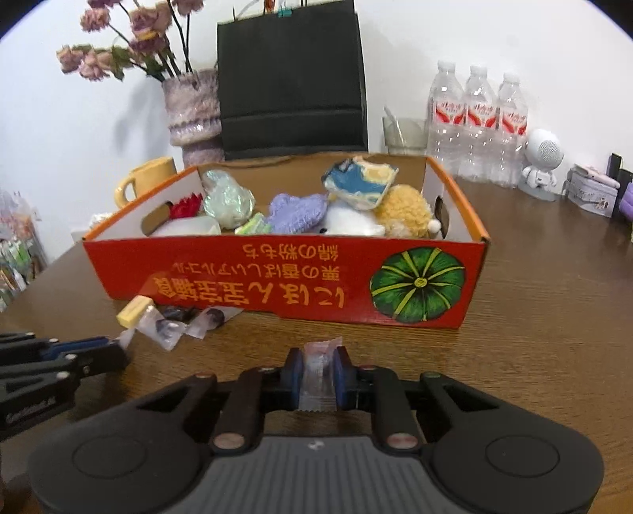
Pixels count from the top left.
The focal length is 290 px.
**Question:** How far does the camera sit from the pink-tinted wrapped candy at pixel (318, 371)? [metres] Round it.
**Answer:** 0.12 metres

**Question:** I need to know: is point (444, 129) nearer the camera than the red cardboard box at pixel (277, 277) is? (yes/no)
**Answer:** no

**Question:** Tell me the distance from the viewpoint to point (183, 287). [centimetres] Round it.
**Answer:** 21 centimetres

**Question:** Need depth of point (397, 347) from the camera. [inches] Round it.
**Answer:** 7 inches

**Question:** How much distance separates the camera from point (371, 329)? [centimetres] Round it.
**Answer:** 20 centimetres

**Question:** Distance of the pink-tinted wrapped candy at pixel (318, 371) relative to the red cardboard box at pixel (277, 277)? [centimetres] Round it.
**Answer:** 9 centimetres

